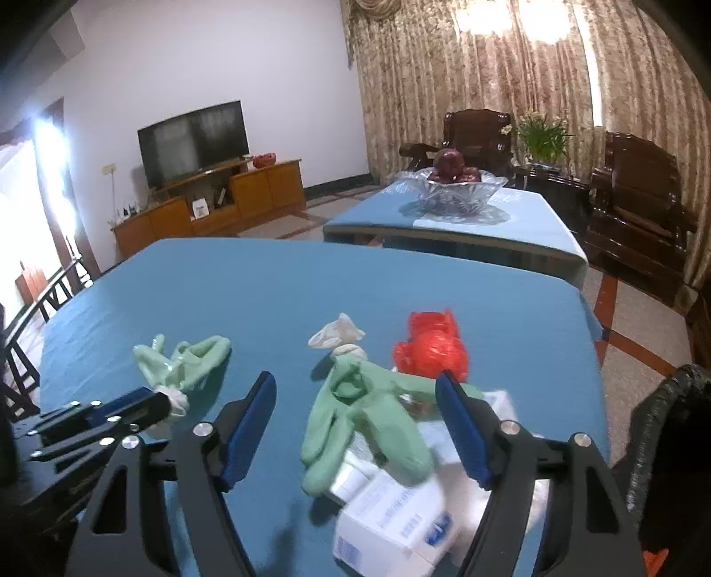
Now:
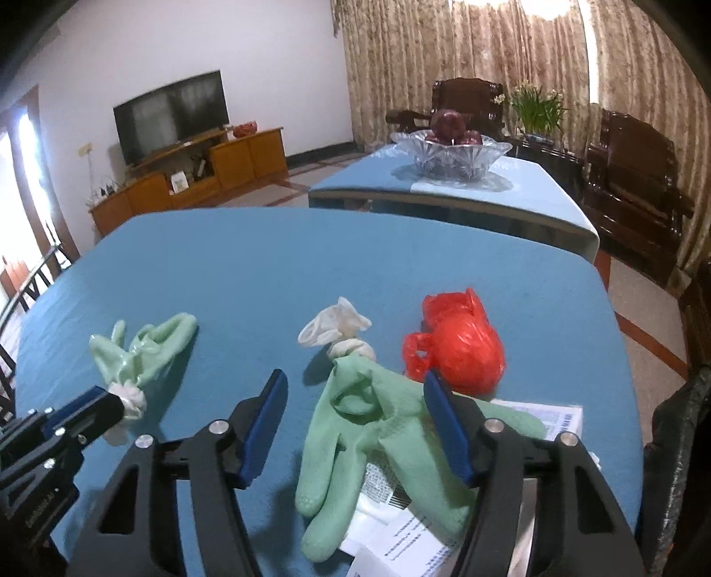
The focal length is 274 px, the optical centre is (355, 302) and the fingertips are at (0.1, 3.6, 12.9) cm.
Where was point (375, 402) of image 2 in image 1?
[362, 387]
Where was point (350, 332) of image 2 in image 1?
[348, 339]
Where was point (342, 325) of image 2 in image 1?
[343, 334]
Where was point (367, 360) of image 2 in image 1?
[360, 359]
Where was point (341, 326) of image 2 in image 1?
[342, 335]
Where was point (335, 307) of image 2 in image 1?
[337, 321]
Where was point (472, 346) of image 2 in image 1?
[440, 355]
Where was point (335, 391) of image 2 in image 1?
[334, 380]
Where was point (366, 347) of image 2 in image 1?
[359, 350]
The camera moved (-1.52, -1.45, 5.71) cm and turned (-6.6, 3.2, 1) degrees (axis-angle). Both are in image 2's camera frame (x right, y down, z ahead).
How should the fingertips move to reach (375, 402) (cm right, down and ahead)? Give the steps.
Match in image 1: (362, 387)
Lens distortion: small
Without the rotation = (362, 387) rotated by (6.6, -3.2, -1) degrees = (348, 353)
Parallax in y = 353 - 402 = -49 px
Pixels from centre = 353 - 302 = 51 px
Depth = (focal length * move down - pixels from centre * move ahead) / parallax = (274 * (-1.45) - 51 * 5.71) / (-49) = (-397.3 - 291.21) / (-49) = -688.51 / (-49) = 14.1 cm
Right of the camera: about 1.1 cm
Down from the camera: about 5.4 cm
From the fingertips = (right, down, depth) - fingertips = (1.1, 5.4, 14.1) - (0.1, 3.6, 12.9) = (1.0, 1.8, 1.2) cm
Between the fingers? no
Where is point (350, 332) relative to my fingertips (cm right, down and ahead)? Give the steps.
Match in image 1: (348, 339)
Lens distortion: small
Without the rotation = (348, 339) rotated by (6.6, -3.2, -1) degrees = (333, 308)
Parallax in y = 308 - 332 = -24 px
Pixels from centre = 308 - 302 = 6 px
Depth = (focal length * move down - pixels from centre * move ahead) / parallax = (274 * (-1.45) - 6 * 5.71) / (-24) = (-397.3 - 34.26) / (-24) = -431.56 / (-24) = 18.0 cm
Right of the camera = (x - centre x) * depth / focal length = (350 - 355) * 18.0 / 274 = -0.3 cm
Down from the camera = (y - centre y) * depth / focal length = (332 - 302) * 18.0 / 274 = 2.0 cm
From the fingertips = (right, down, depth) - fingertips = (-0.3, 2.0, 18.0) - (0.1, 3.6, 12.9) = (-0.4, -1.6, 5.1) cm
Between the fingers? no
